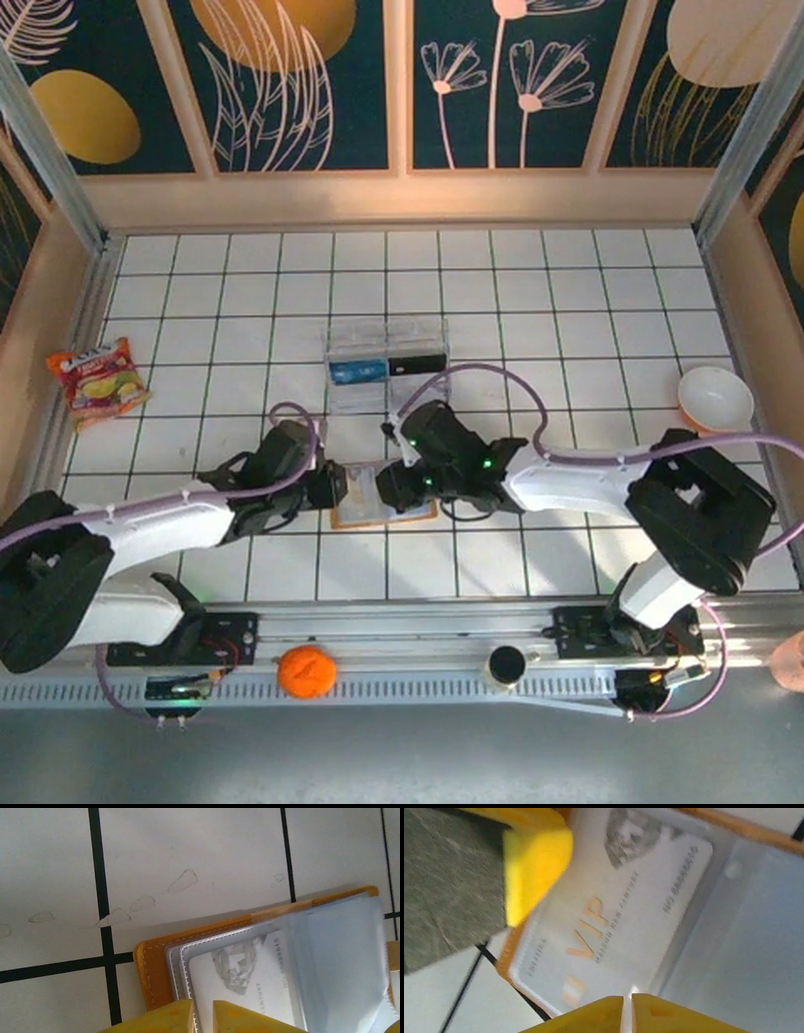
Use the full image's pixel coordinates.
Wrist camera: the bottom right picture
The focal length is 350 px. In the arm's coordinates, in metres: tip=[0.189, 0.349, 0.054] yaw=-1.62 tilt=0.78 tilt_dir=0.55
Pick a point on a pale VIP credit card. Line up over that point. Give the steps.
Pale VIP credit card: at (601, 899)
Spot straight below the gripper: (675, 994)
Offset right in the picture ≈ -0.033 m
Offset up in the picture ≈ 0.036 m
Picture right, in the arm's axes = (cos(yaw), sin(yaw)) = (cos(-1.62), sin(-1.62)) = (-0.049, -0.999)
Picture up, in the arm's axes = (-sin(yaw), cos(yaw)) = (0.999, -0.049)
Move = offset right × picture right + offset up × picture up = -0.033 × (-0.049, -0.999) + 0.036 × (0.999, -0.049) = (0.038, 0.031) m
Goal = tip + move = (0.189, 0.349) + (0.038, 0.031) = (0.227, 0.380) m
Distance to move = √(0.038² + 0.031²) = 0.049 m
Lined up to begin with (within 0.02 m)? 0.049 ≥ 0.02, so no
